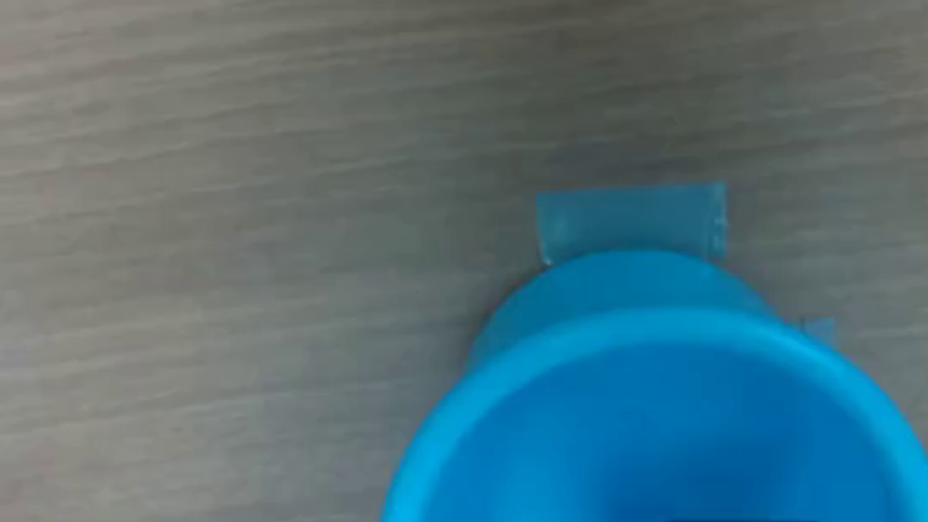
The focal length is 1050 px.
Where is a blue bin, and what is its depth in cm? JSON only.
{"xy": [636, 395], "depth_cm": 25.4}
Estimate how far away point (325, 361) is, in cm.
25.5
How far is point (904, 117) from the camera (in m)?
0.24
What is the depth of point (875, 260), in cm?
24.7
